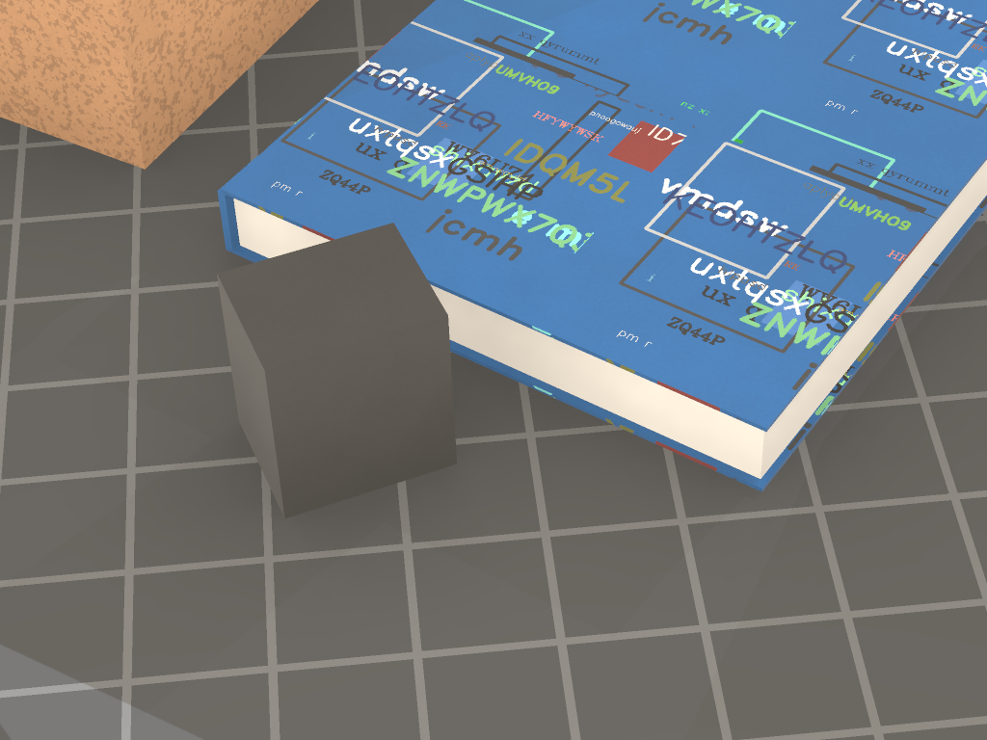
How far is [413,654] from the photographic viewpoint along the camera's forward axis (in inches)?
17.02

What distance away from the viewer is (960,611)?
1.430ft

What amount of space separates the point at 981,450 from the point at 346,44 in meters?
0.192

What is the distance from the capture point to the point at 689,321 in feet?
1.535

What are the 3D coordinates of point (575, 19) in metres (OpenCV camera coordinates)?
(0.019, -0.081, 0.541)

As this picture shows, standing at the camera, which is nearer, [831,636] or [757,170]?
[831,636]

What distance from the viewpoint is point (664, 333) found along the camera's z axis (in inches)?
18.32

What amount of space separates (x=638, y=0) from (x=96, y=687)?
0.214m

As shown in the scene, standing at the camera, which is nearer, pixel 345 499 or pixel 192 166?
pixel 345 499

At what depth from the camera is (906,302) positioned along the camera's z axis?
49.5cm

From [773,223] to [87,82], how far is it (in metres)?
0.158

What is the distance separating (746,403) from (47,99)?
18.6 centimetres

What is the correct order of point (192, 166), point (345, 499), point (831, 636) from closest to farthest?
1. point (831, 636)
2. point (345, 499)
3. point (192, 166)

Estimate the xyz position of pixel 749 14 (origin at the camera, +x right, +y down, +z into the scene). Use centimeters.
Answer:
(5.9, -8.2, 54.0)

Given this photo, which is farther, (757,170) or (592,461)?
(757,170)

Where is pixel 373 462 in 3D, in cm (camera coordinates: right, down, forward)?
(-2.3, 1.8, 45.7)

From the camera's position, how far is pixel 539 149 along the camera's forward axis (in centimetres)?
50.8

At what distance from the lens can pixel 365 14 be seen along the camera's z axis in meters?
0.575

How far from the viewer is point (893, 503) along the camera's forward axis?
0.455 meters

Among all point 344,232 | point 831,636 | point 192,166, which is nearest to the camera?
point 831,636

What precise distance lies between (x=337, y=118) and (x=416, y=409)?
9.4 cm

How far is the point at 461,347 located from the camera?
1.603 feet

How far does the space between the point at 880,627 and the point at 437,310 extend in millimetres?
101
